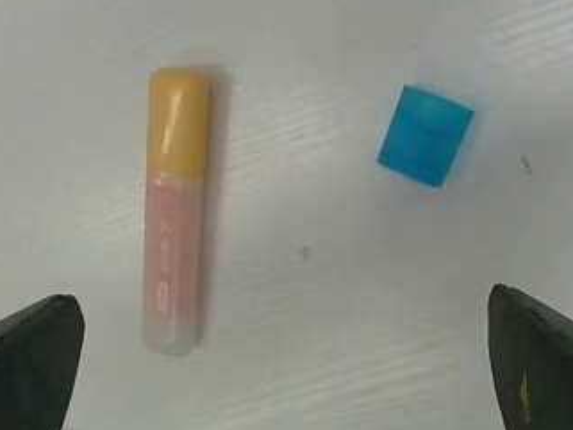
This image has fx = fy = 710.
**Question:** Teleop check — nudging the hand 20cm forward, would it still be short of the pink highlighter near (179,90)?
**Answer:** no

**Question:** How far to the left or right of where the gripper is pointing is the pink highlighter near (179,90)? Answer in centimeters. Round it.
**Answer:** The horizontal offset in the image from the tool tip to the pink highlighter near (179,90) is 4cm left.

